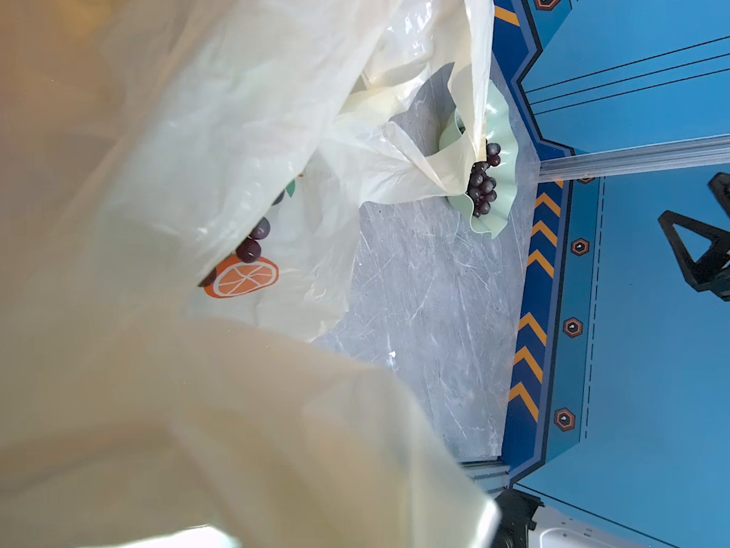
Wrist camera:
Give me the depth of the spot at <661, 74>. I need it in cm. Answer: 62.2 centimeters
Give the 3D distance separating the spot at <541, 205> and the spot at <439, 299>. I need it in cm. Answer: 59.7 centimeters
How far away does the spot at <439, 299> sit from the point where this was shot? I need it in cm. Answer: 55.1 centimeters
